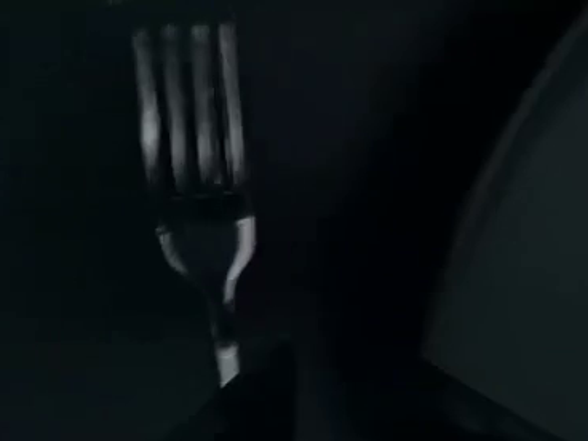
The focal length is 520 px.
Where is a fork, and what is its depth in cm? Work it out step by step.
Position in the image: (197, 190)
Opposite edges: (157, 209), (248, 199)
Apparent span = √((248 − 157)² + (209 − 199)²) = 92 px
Real span ≈ 2.0 cm
Depth = focal length × real span ÷ apparent span = 520 × 2.0 ÷ 92 = 11.3 cm
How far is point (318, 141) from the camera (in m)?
0.114
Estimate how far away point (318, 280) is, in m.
0.121
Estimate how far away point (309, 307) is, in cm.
12.3
